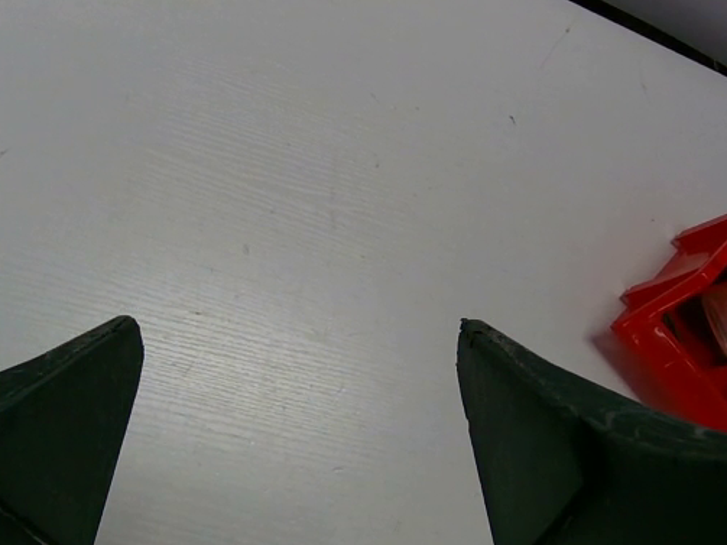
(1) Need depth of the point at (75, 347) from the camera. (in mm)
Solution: 112 mm.
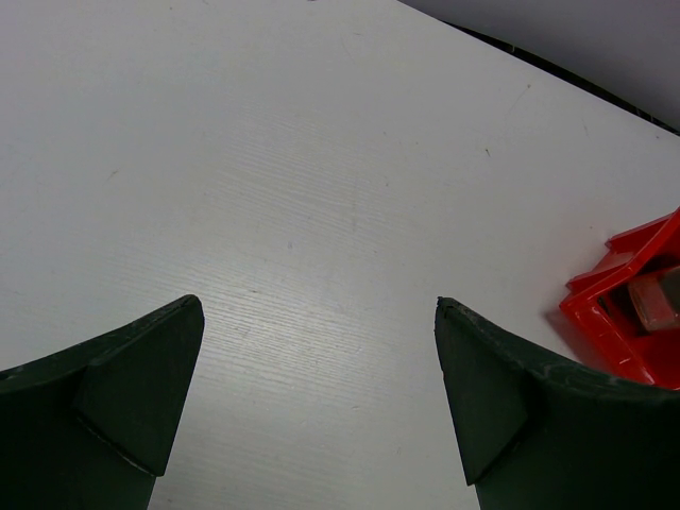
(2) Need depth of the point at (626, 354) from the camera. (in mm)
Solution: 382 mm.
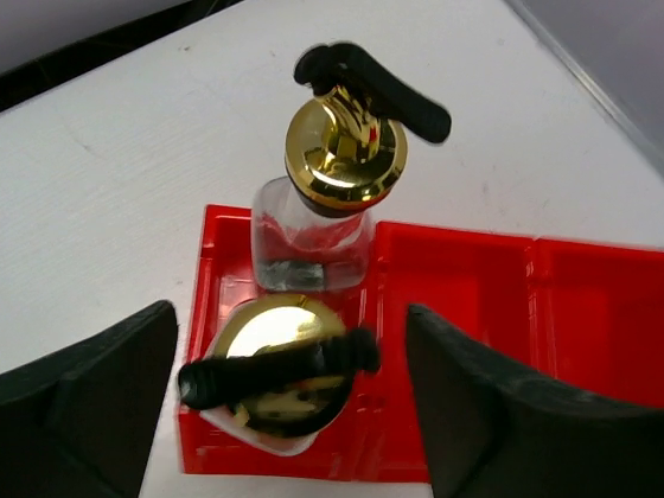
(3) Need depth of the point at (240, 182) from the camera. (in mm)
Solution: 406 mm.
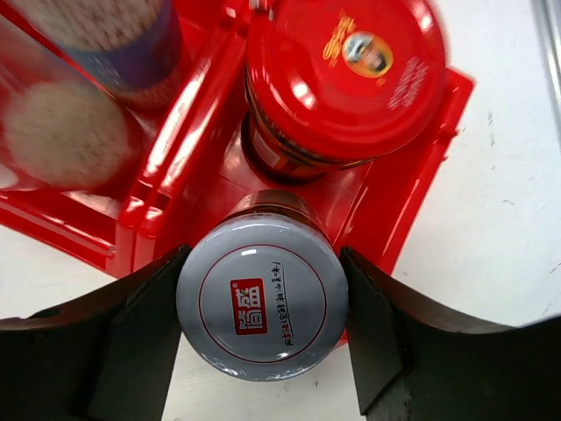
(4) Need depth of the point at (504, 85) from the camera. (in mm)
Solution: 259 mm.
